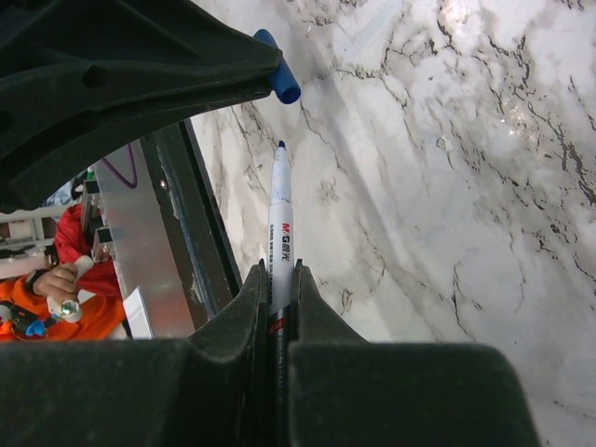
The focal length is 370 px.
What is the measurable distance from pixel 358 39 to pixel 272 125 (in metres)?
0.085

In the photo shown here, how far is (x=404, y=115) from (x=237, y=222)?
7.12 inches

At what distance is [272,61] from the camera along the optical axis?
0.529 ft

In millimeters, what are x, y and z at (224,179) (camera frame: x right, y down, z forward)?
(-63, -39, 307)

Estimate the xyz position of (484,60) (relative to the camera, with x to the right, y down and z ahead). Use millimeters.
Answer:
(65, -58, 127)

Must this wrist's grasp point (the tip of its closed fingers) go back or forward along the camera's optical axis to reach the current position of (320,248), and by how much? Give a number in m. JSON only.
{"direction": "forward", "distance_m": 0.071}

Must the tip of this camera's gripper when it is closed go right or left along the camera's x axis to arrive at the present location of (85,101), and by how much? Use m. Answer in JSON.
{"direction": "left", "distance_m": 0.069}

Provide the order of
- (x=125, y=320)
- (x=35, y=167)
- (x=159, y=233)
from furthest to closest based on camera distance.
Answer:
(x=125, y=320), (x=159, y=233), (x=35, y=167)

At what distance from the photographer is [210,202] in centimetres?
36.5

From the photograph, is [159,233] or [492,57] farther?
[159,233]

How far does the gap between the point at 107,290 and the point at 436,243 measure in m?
1.058

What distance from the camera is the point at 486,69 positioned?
0.127 metres

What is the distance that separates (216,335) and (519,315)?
11.3cm

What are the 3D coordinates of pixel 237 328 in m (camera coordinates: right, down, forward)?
(-0.014, 0.023, 0.082)

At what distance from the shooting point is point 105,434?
2.8 centimetres

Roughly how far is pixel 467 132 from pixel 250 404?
0.401 feet

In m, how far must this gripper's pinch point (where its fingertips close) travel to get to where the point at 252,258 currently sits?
0.146

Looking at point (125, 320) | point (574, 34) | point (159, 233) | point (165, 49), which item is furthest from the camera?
point (125, 320)

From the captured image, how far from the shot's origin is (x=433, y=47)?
0.141 metres

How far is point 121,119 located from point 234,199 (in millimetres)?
159

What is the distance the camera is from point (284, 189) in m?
0.146

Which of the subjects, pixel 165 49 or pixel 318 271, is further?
pixel 318 271

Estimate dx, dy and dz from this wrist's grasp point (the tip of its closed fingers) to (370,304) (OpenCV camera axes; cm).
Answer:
(4.3, 2.3, 4.5)

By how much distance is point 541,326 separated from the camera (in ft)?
0.418

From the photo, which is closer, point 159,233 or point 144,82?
point 144,82

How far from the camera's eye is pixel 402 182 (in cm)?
16.4

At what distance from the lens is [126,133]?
0.151m
